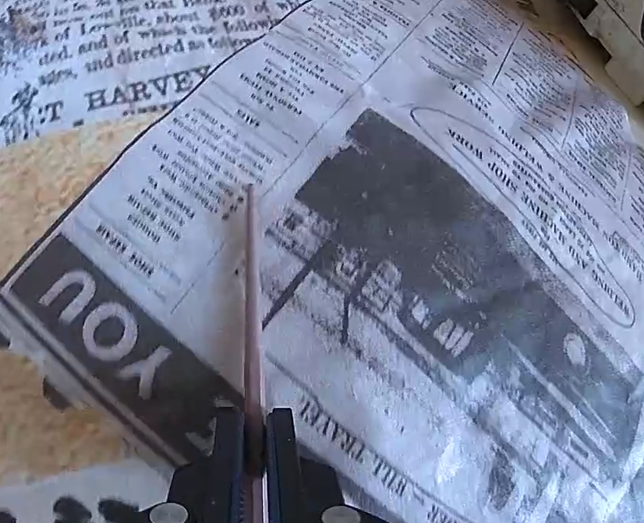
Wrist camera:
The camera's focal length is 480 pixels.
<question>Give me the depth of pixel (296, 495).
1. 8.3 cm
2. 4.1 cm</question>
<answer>1</answer>
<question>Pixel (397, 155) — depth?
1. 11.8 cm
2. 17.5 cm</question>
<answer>2</answer>
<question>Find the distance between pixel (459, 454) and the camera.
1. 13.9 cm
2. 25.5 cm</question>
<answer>1</answer>
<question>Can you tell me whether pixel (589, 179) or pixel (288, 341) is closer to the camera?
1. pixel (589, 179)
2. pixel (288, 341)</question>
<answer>2</answer>
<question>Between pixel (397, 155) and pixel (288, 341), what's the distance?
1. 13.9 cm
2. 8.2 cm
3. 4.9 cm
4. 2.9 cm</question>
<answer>2</answer>
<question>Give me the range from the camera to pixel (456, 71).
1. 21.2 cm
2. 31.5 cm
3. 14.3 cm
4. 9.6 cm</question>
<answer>1</answer>
